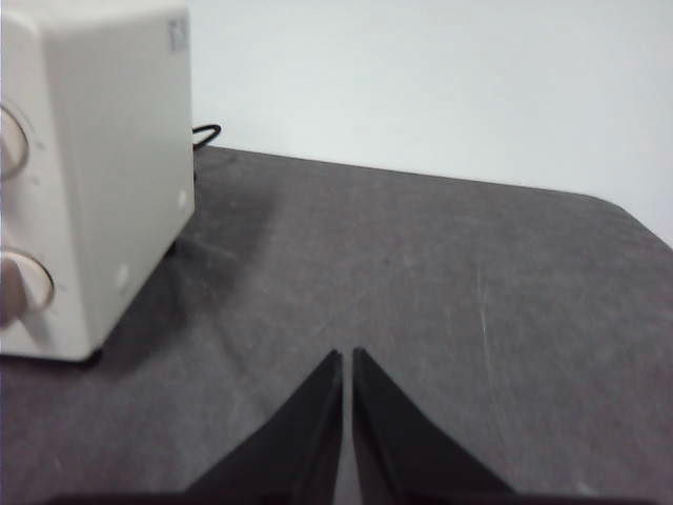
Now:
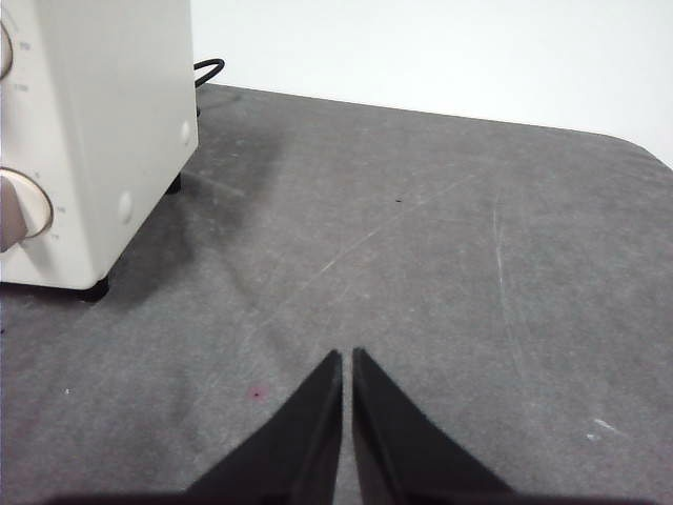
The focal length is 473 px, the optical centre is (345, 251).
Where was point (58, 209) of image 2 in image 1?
[59, 287]
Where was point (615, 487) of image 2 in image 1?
out of view
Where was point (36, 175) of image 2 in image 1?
[39, 255]
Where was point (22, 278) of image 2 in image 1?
[20, 351]
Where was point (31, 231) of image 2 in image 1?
[31, 308]
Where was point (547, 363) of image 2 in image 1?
[530, 428]
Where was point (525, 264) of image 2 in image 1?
[508, 326]
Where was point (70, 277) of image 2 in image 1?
[67, 348]
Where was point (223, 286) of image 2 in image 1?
[214, 352]
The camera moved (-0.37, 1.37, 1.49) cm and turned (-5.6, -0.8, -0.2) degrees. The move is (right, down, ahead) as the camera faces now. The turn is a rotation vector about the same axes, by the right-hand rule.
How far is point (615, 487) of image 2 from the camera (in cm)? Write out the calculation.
Match in image 1: out of view, so can't triangulate
Depth ≈ 22.9 cm
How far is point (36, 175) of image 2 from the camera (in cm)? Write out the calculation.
Match in image 1: (39, 255)
Lens distortion: small
With the camera's turn undone = (39, 255) rotated by (5.6, 0.8, 0.2) degrees = (47, 208)
Disparity in y = 208 - 175 = 33 px
Pixels from centre = 208 - 251 = -43 px
Depth = (focal length * move down - pixels from centre * move ahead) / disparity = (473 * 1.37 - (-43) * 1.49) / 33 = (648.01 - (-64.07)) / 33 = 712.08 / 33 = 21.6 cm
